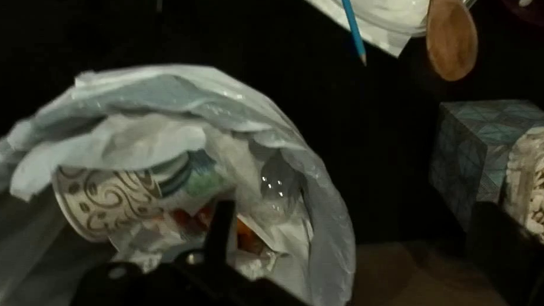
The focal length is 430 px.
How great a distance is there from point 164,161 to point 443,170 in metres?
0.406

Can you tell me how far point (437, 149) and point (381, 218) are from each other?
0.436ft

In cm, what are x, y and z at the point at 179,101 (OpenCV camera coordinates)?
(-5.6, -3.1, 26.5)

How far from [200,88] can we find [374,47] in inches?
12.23

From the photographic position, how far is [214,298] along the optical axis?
95 mm

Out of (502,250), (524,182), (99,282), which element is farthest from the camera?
(524,182)

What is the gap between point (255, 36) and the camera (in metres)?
0.512

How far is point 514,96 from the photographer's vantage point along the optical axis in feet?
1.836

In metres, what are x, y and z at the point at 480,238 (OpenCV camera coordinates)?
(0.074, 0.030, 0.153)

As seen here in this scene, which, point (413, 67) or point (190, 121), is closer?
point (190, 121)

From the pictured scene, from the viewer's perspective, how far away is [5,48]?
19.86 inches

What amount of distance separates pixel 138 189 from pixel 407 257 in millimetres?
483

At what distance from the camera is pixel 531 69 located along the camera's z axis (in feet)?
1.790

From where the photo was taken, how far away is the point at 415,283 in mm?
602

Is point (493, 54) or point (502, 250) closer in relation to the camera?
point (502, 250)

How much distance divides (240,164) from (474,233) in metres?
0.164

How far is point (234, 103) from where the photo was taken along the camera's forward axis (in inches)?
10.97

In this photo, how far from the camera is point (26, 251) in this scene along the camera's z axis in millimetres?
346

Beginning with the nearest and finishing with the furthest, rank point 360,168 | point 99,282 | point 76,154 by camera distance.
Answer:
1. point 99,282
2. point 76,154
3. point 360,168

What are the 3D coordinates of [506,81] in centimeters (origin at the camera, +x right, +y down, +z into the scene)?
(29.4, -8.9, 55.0)

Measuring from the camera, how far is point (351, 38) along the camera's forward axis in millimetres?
520

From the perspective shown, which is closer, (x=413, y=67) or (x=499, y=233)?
(x=499, y=233)

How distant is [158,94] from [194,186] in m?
0.064
